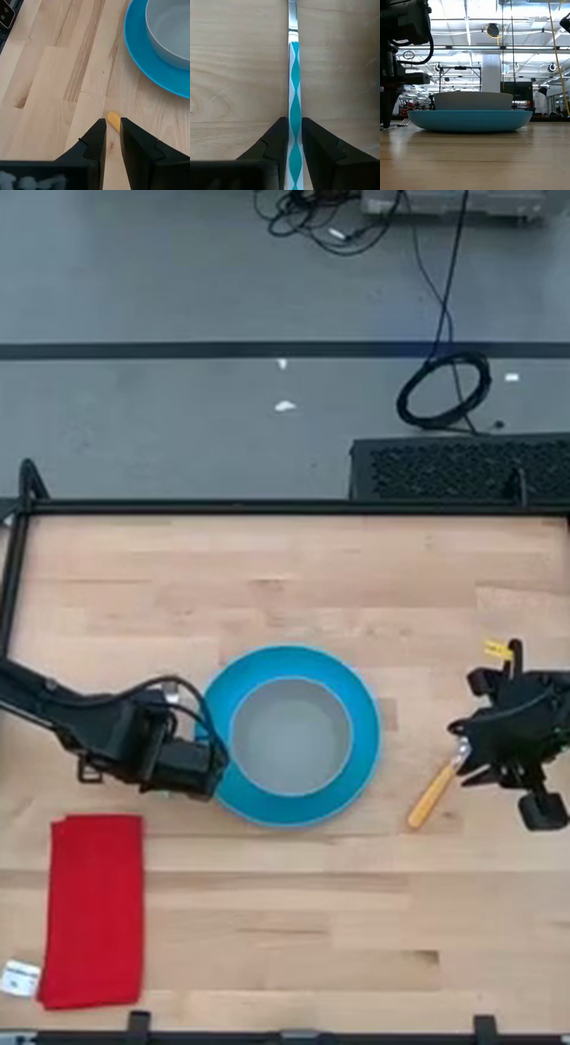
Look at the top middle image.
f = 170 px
Looking through the wrist camera, do I go up or down to face the thin fork at (293,79) head-on?
=> up
